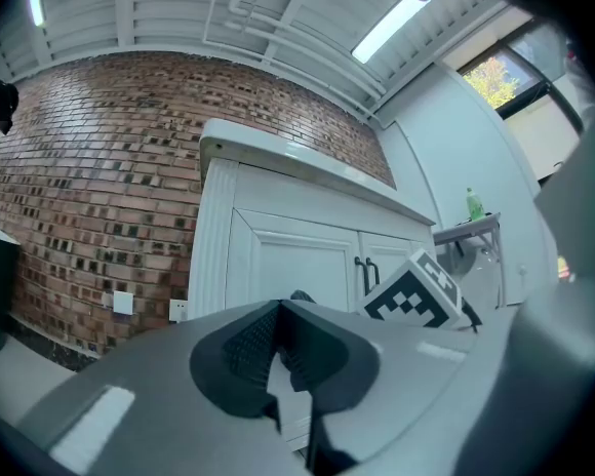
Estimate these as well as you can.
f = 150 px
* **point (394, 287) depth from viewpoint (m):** 0.114
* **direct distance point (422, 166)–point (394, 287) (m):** 1.937
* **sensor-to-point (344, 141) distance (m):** 1.315
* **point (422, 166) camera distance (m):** 1.338
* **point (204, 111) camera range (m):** 0.663
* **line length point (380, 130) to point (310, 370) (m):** 2.595
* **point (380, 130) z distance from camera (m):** 1.775
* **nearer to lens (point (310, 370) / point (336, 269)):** point (310, 370)
